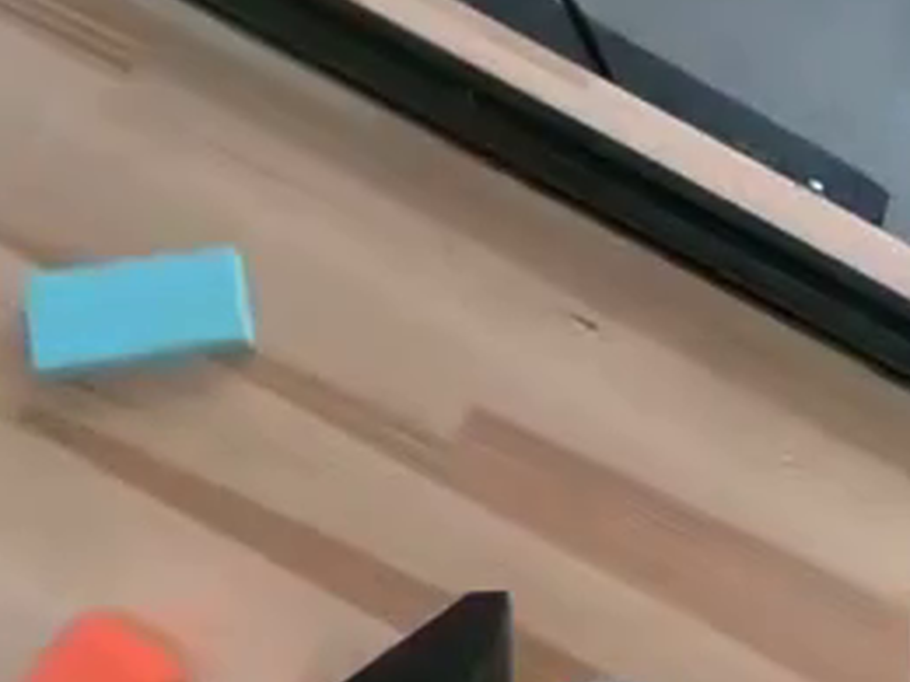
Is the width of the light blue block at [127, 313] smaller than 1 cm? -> No.
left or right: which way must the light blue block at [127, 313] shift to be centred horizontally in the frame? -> Right.
